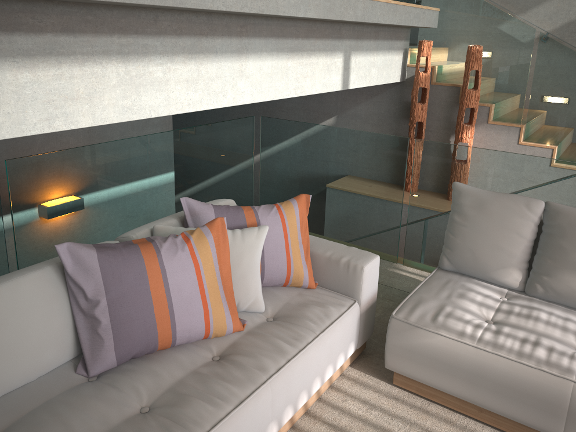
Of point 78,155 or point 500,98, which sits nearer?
point 78,155

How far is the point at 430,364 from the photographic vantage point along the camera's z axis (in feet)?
7.90

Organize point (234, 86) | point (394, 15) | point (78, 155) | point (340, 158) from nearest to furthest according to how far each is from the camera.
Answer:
1. point (78, 155)
2. point (234, 86)
3. point (340, 158)
4. point (394, 15)

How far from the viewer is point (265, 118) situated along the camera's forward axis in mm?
4300

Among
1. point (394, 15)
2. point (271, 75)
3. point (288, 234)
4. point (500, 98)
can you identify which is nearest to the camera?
point (288, 234)

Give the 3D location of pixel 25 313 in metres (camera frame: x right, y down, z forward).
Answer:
(-0.97, 0.36, 1.93)

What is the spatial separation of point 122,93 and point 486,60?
13.0 feet

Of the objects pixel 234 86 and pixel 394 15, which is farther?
pixel 394 15

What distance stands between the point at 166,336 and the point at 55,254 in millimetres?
1358

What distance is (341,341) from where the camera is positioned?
2.48m

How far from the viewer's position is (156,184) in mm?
3586

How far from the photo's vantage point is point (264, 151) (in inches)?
173

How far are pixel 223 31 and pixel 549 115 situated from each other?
3524 millimetres

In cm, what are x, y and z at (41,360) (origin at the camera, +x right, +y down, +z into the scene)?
(-92, 54, 197)

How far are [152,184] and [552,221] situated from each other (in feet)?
8.17

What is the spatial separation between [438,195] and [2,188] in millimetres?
3229

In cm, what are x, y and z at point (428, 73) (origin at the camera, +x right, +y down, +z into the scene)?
(147, -149, 527)

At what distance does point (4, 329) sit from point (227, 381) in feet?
2.69

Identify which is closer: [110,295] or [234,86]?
[110,295]

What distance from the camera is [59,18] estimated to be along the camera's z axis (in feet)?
7.23

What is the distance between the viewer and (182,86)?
2.89 m

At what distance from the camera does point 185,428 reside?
1.76 meters

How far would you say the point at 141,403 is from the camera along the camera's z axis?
1893 millimetres
